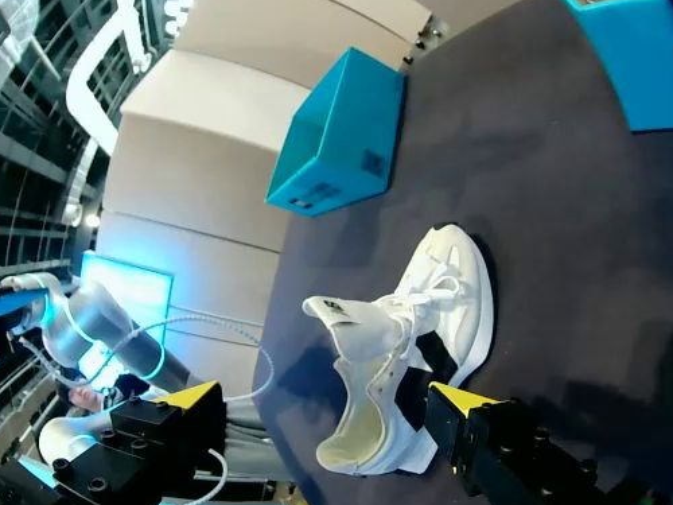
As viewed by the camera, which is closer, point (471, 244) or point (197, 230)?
point (471, 244)

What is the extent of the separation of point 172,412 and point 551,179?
1.116 ft

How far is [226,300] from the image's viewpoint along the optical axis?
6.281ft

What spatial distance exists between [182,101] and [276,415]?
5.920 feet

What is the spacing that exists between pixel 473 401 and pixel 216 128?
5.910 ft

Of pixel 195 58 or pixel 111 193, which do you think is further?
pixel 195 58

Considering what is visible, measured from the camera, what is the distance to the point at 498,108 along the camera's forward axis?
0.30 metres

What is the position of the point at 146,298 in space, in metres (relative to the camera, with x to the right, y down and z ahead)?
(-1.141, 0.246, 1.409)

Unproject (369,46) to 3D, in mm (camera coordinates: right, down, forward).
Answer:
(276, -1662, 1826)

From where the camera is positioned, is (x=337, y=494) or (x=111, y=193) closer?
(x=337, y=494)

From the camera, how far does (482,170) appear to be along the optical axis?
0.31 metres

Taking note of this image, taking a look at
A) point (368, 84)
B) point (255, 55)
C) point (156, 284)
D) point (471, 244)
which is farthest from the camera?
point (255, 55)

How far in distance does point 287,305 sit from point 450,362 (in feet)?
2.01

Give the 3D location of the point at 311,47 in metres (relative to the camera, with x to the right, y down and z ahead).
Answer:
(-0.168, -1.577, 1.752)

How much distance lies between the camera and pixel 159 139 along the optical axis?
1.41 meters

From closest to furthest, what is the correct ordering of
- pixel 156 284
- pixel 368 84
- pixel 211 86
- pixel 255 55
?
pixel 368 84 → pixel 156 284 → pixel 211 86 → pixel 255 55

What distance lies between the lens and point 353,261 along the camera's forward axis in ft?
1.75

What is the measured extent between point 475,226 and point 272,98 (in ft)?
6.31

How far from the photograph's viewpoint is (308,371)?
57.4cm

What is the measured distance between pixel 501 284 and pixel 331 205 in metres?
0.45

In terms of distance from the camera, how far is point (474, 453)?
0.197 feet

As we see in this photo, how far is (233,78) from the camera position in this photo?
65.98 inches

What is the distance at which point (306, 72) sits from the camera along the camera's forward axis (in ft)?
6.24
